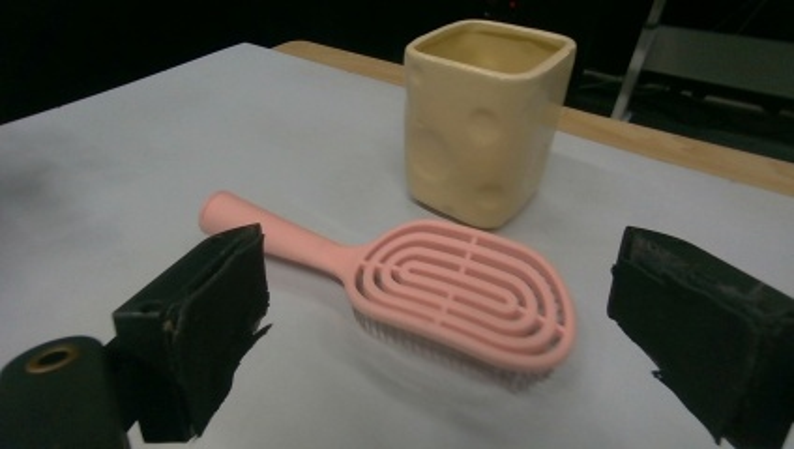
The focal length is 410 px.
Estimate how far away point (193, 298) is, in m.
0.065
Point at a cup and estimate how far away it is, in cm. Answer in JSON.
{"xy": [459, 165], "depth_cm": 24.6}
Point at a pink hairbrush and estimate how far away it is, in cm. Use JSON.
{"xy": [448, 285], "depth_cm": 20.2}
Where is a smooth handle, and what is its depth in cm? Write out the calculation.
Location: (293, 244)
Endpoints: (268, 253), (280, 218)
Size in the image = sqrt((280 - 268)**2 + (253 - 218)**2) = 37 px
Actual size ~ 2.2 cm
Depth = focal length * actual size / size in the image = 410 * 2.2 / 37 = 24.4 cm
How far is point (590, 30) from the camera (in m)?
1.416
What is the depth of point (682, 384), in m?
0.073
